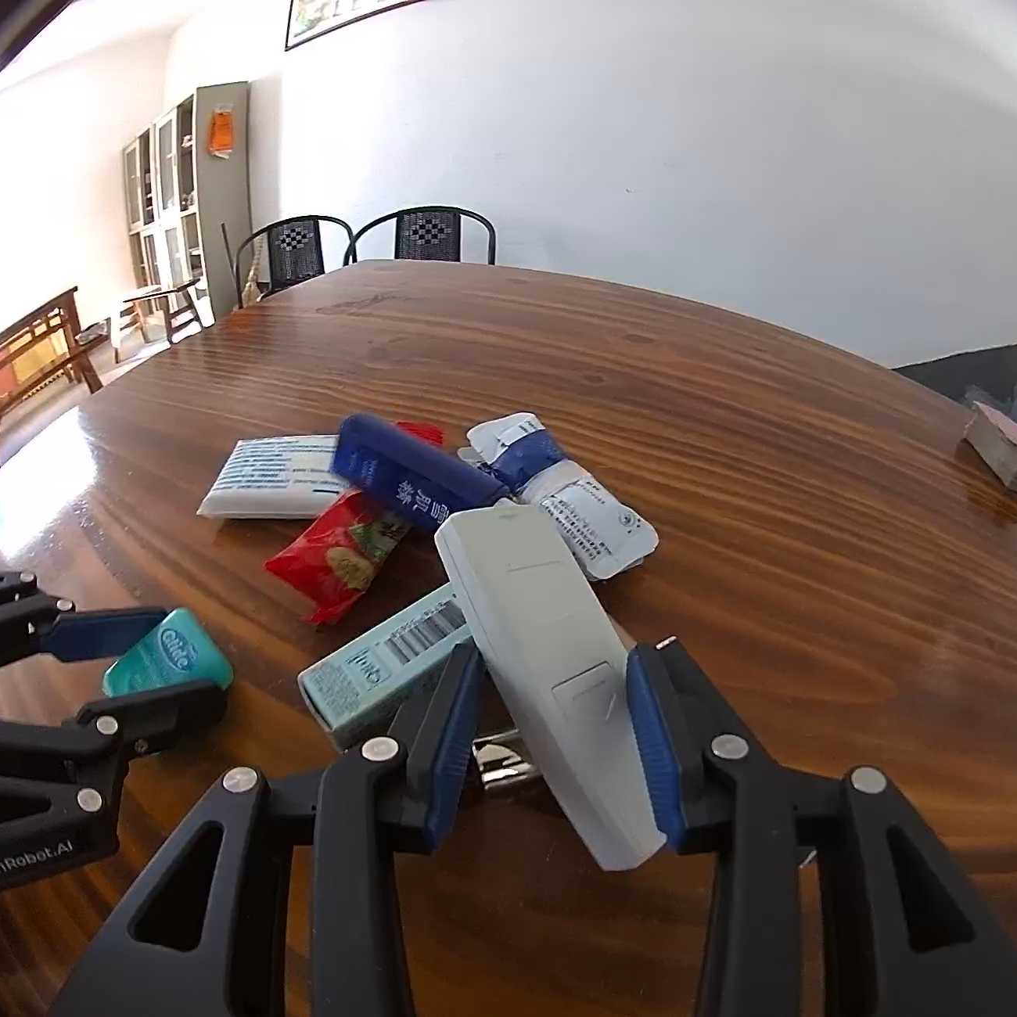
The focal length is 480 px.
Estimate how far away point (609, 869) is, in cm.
9.4
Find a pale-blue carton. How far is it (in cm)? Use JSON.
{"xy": [385, 664], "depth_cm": 12.9}
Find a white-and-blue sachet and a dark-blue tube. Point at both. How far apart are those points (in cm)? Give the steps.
White-and-blue sachet: pixel (578, 507), depth ~ 18.2 cm
Dark-blue tube: pixel (414, 473), depth ~ 16.1 cm
Difference across the image ~ 5.8 cm
Depth difference = 18.2 - 16.1 = 2.1 cm
Distance = sqrt(difference across the image**2 + depth difference**2) = sqrt(5.8**2 + 2.1**2) = 6.2 cm
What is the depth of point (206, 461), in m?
0.23
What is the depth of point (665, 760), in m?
0.07
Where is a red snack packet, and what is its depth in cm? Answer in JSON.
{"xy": [339, 561], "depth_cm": 15.6}
